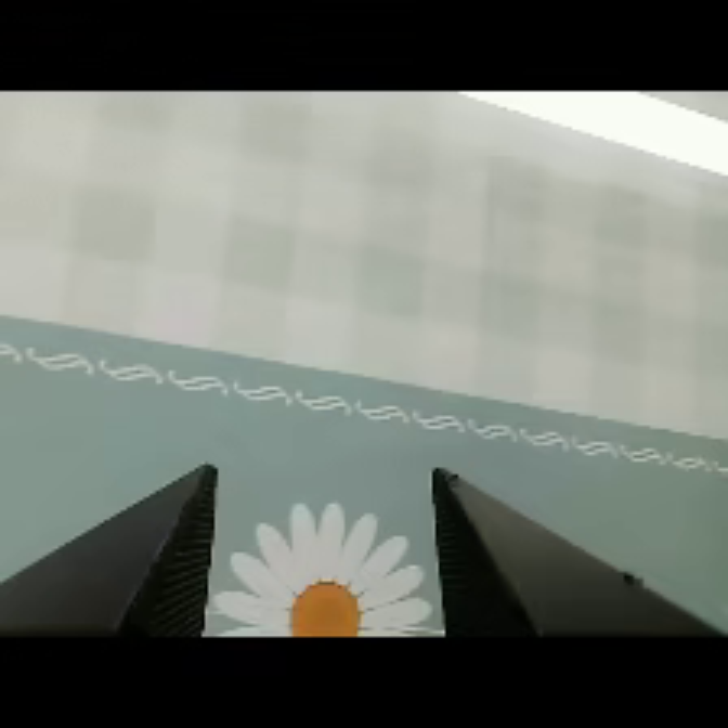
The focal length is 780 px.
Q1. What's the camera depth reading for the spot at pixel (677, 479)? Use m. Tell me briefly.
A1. Around 0.489 meters.

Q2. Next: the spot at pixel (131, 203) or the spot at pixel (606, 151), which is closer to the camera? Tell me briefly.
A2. The spot at pixel (131, 203) is nearer the lens.

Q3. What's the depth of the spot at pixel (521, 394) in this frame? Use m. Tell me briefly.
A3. That's 0.466 meters.

